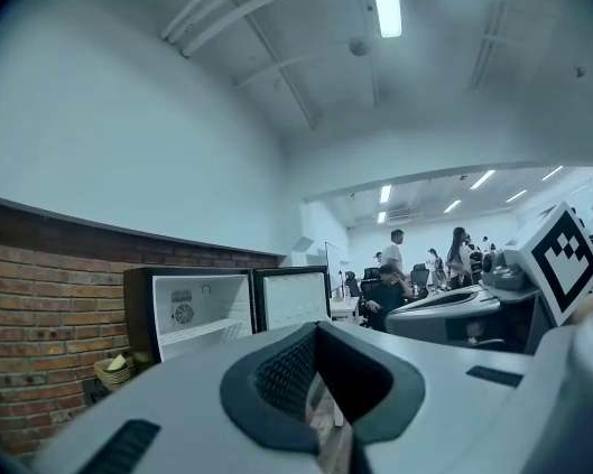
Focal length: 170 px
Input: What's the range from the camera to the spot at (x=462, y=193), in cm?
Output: around 329.1cm
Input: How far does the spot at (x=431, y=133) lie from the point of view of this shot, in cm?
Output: around 151.8cm
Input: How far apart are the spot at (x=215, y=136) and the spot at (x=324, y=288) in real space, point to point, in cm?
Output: around 139.0cm
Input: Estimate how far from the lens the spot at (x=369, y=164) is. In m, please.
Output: around 1.849m
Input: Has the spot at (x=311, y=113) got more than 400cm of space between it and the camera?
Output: no
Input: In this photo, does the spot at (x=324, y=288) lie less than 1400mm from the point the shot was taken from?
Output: yes
